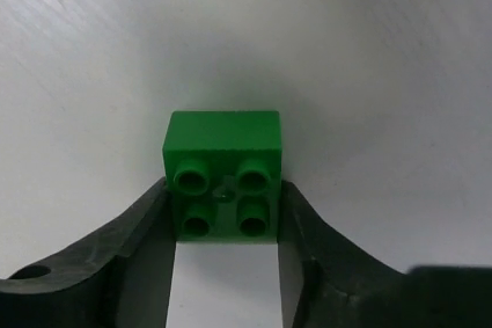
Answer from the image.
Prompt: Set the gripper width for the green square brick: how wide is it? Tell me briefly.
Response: 1.2 in or so.

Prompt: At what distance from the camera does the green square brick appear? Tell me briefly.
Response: 4.7 in.

